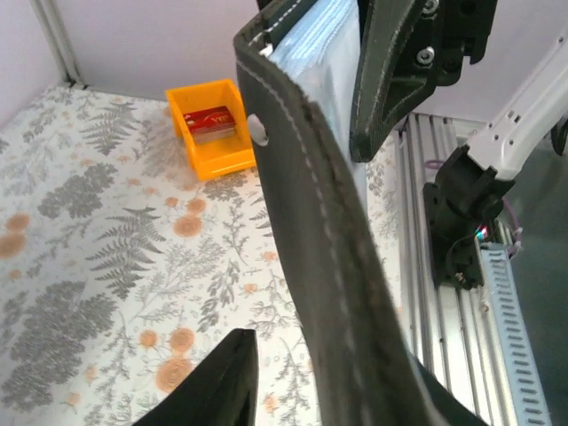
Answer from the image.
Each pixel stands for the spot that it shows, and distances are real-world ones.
What is the distance between pixel (197, 34) and pixel (517, 121), measured point to point? No need to be exact. Don't use digits.
fifty-nine centimetres
Tell me the distance between pixel (404, 142) and pixel (205, 185). No need to be exact. Don't use digits.
thirty-nine centimetres
how far is pixel (470, 131) from pixel (272, 365) in real life
No need to be exact. Don't use digits.
sixty-one centimetres
How far is pixel (197, 34) from where the picture was taken? No need to be exact. Don't use digits.
seventy-four centimetres
Pixel (205, 185) is how far from the camera? No need to be exact. Don't use digits.
sixty-three centimetres
